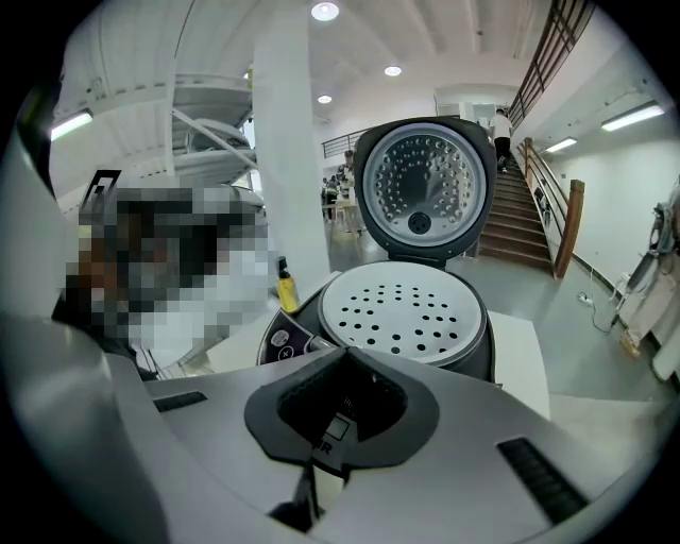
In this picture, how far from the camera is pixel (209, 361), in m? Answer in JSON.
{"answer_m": 0.32}

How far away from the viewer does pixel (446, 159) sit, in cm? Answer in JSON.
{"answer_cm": 23}

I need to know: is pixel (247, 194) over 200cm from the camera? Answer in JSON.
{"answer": false}

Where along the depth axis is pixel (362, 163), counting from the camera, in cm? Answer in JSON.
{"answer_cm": 28}

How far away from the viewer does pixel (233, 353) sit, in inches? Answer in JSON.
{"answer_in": 14}

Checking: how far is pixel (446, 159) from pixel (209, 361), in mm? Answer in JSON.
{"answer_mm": 721}

